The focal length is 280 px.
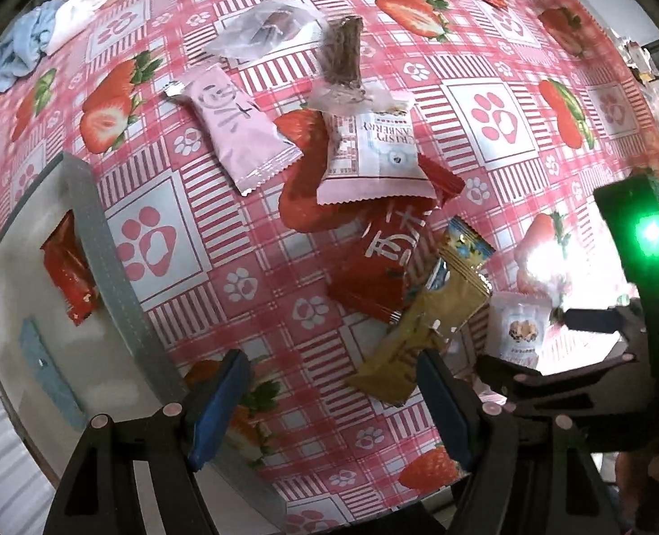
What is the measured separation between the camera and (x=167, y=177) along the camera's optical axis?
135mm

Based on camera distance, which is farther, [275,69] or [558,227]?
[558,227]

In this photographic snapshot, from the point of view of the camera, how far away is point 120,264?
132mm

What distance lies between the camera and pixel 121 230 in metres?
0.13

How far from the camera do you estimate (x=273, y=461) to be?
146mm

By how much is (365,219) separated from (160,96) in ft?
0.52

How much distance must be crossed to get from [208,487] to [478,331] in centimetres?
21.4

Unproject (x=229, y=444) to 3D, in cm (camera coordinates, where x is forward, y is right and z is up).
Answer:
(13.9, -6.4, -11.0)

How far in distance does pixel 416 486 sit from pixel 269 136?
25.8cm

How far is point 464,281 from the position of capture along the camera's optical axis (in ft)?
0.46

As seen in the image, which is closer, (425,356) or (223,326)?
(425,356)

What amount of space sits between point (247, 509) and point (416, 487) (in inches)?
5.06

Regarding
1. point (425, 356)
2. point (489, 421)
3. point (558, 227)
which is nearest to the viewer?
point (489, 421)

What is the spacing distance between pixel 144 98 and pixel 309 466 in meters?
0.27

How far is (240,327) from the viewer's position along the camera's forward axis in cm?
14.2

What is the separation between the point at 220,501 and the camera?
0.444ft

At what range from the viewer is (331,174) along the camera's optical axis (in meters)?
0.12

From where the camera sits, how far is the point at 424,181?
0.13 metres

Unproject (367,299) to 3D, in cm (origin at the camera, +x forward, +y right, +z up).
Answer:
(13.9, 1.9, -1.6)

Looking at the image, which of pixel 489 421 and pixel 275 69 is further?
pixel 275 69

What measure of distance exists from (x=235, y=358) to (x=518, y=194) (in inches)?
7.75

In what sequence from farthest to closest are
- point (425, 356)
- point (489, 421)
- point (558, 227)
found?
point (558, 227), point (425, 356), point (489, 421)

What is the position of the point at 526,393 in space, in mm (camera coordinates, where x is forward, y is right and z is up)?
(112, 108, -68)
